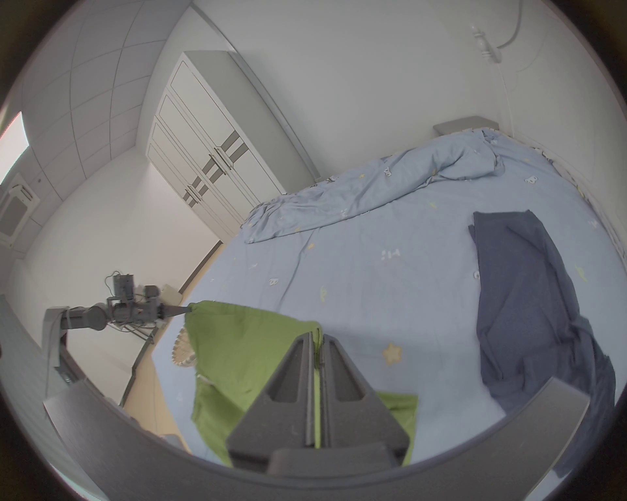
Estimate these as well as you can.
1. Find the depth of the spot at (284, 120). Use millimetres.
Roughly 1317 millimetres from the viewpoint.
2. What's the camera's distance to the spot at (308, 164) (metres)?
About 1.580 metres from the camera.
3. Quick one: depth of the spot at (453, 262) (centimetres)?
The spot at (453, 262) sits about 29.7 centimetres away.
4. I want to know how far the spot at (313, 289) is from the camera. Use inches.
It's roughly 18.5 inches from the lens.
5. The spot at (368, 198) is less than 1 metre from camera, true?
Yes.
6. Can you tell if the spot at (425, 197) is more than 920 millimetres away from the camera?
No.
